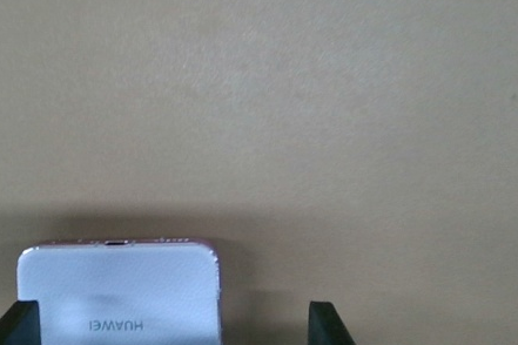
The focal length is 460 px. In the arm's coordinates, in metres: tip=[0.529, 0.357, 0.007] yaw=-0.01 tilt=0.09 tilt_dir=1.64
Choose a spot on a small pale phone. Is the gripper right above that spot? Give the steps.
Small pale phone: at (130, 316)
Going straight down, the gripper lands at: (174, 312)
Gap right in the image: about -0.015 m
Gap up in the image: about 0.000 m
Image right, in the arm's axes = (cos(yaw), sin(yaw)) = (cos(-0.01), sin(-0.01)) = (1.000, -0.010)
Image up, in the arm's axes = (-sin(yaw), cos(yaw)) = (0.010, 1.000)
Move = gap right * image right + gap up * image up = -0.015 * (1.000, -0.010) + 0.000 * (0.010, 1.000) = (-0.015, 0.000) m
Target = tip + move = (0.529, 0.357) + (-0.015, 0.000) = (0.514, 0.357) m
Length of the move = sqrt((-0.015)^2 + 0.000^2) = 0.015 m
Lined up (within 0.02 m)? 0.015 < 0.02, so yes
